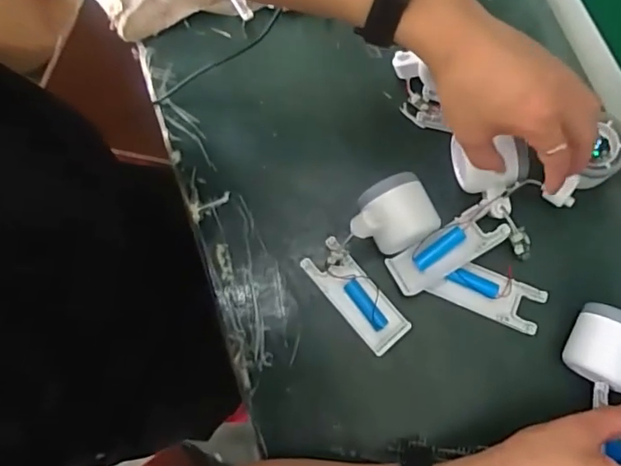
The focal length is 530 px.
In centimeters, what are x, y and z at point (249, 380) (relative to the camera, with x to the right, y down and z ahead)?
(-5.1, 12.6, 47.0)

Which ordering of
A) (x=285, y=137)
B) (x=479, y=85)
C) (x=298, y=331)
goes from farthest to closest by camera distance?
(x=285, y=137)
(x=298, y=331)
(x=479, y=85)

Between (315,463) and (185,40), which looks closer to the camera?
(315,463)

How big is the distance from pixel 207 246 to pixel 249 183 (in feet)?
0.24

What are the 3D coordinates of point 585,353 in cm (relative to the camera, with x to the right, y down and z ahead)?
(21.5, 9.4, 40.5)

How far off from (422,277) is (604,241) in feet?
0.57

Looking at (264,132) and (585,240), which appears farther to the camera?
(264,132)

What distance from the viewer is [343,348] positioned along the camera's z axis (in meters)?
0.47

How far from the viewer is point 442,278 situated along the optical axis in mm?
460

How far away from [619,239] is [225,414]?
439 millimetres

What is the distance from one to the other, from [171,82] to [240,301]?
9.38 inches

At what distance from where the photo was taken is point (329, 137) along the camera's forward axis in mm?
529

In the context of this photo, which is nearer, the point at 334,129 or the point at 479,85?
the point at 479,85

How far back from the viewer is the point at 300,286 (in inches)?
18.87

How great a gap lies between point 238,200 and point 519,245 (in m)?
0.26

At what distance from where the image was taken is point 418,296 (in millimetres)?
470

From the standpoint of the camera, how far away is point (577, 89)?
0.36 m

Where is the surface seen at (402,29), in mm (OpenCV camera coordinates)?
(61, -136, 346)

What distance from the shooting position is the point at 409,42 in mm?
353

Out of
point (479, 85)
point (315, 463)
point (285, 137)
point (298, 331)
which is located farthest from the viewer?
point (285, 137)

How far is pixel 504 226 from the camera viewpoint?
1.448 feet

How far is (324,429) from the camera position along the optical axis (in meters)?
0.46

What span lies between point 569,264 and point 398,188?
0.18 m
